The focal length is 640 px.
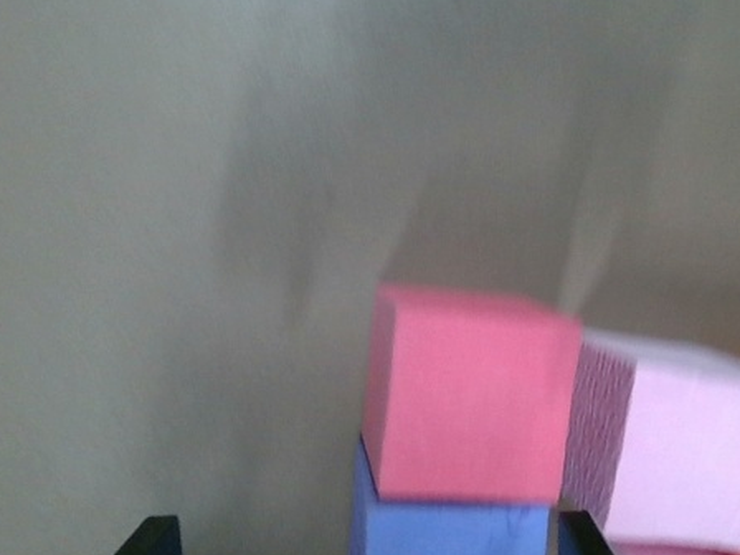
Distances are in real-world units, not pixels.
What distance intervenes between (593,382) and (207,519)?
15.7 centimetres

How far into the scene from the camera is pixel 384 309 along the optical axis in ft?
0.779

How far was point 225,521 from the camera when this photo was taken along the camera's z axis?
0.832ft

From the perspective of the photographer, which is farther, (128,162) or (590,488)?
(128,162)

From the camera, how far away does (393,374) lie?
18.4 centimetres

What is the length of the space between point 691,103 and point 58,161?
0.241 m

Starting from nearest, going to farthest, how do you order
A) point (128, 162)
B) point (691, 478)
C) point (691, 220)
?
point (691, 478) → point (128, 162) → point (691, 220)

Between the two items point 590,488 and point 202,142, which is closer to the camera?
point 590,488

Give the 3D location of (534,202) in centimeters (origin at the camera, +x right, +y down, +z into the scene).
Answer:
(6.5, -3.0, 24.9)

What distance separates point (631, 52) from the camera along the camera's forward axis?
245mm

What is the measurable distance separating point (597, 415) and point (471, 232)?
0.083 meters

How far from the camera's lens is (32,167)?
0.233 meters

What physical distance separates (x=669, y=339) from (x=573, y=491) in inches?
3.19

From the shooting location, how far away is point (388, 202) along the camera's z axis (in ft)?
0.802

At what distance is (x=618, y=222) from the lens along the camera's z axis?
253 mm

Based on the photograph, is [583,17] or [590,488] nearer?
[590,488]

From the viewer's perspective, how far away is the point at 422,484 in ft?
0.613

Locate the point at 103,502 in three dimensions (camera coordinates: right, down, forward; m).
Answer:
(-0.101, 0.086, 0.249)

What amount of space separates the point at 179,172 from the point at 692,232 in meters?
0.204

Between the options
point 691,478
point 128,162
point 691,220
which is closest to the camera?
point 691,478

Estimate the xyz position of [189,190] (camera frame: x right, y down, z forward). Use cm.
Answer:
(-6.5, -3.1, 23.8)

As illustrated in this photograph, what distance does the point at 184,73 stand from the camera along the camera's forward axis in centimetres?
23.3

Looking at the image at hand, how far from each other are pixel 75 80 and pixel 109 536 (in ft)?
0.557
